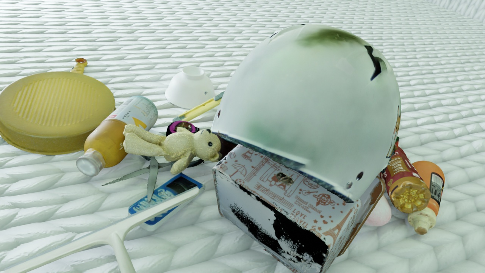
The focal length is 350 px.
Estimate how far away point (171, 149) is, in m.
0.520
